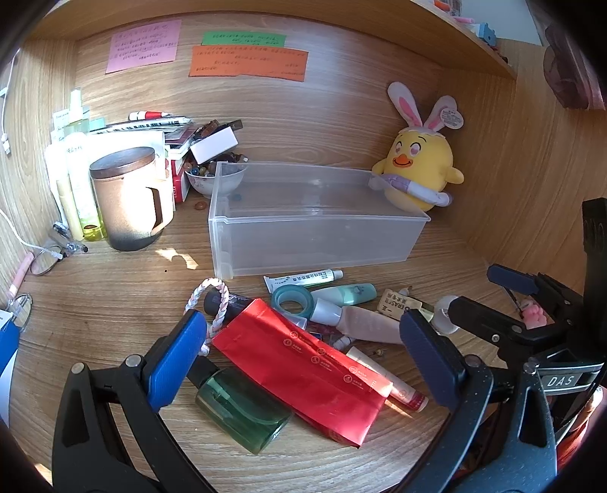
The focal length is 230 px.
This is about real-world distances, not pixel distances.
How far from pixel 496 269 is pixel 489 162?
288mm

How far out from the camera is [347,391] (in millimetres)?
130

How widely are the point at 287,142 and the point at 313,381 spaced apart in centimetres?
41.3

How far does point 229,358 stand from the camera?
14.2 cm

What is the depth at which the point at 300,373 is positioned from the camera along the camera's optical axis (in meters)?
0.140

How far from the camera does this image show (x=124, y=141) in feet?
0.699

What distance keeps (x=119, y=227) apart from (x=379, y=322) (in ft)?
0.994

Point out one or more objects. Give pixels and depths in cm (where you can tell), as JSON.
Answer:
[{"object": "clear plastic bin", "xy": [315, 235]}, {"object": "red pouch", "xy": [304, 364], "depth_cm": 14.6}, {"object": "green bottle", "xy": [243, 410], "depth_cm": 11.1}, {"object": "teal tape roll", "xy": [292, 302], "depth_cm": 22.8}, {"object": "yellow plush chick", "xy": [417, 175], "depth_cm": 37.4}, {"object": "bead bowl", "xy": [209, 181]}]

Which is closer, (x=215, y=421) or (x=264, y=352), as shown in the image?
(x=215, y=421)

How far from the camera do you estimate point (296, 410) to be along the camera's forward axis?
4.76 inches

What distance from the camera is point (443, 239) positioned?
0.385 m

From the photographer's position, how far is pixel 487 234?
346mm

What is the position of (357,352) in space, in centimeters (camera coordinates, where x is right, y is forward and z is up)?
(4.4, 17.3, -8.8)

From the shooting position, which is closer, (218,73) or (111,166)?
(111,166)

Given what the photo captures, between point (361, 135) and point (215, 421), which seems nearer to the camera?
point (215, 421)

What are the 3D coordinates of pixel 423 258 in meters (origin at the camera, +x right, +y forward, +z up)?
(0.183, 0.324, -0.020)

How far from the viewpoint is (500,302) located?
263 millimetres

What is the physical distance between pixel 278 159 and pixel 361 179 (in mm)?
171
